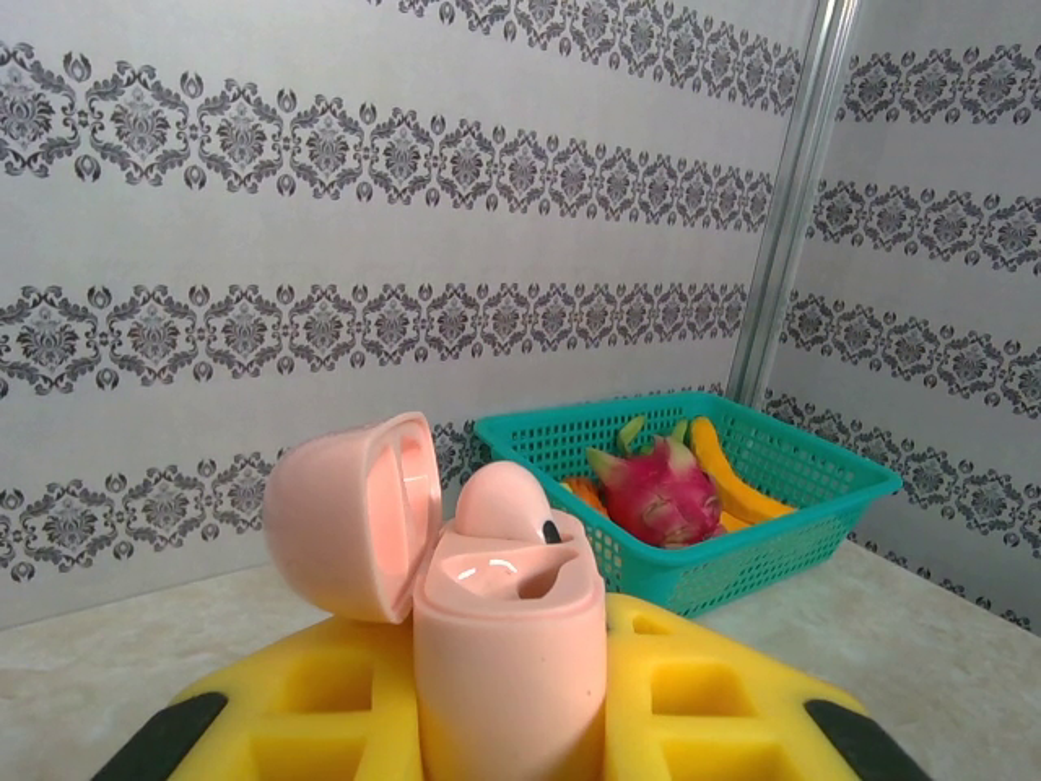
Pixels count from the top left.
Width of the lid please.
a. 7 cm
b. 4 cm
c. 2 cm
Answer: c. 2 cm
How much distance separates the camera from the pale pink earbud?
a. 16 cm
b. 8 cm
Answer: b. 8 cm
